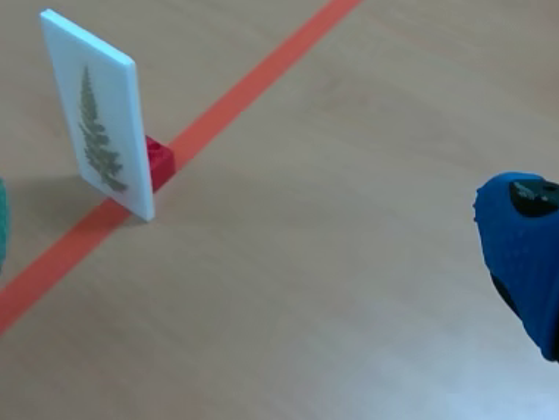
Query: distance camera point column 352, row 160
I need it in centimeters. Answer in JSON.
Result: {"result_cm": 36.8}
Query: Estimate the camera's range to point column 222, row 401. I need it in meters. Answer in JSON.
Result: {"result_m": 0.280}
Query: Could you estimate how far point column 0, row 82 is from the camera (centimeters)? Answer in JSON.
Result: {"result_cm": 40.1}
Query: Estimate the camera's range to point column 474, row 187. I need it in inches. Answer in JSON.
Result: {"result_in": 14.1}
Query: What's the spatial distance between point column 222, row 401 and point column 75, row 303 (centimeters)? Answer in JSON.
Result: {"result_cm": 9.4}
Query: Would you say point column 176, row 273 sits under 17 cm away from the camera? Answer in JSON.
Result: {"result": false}
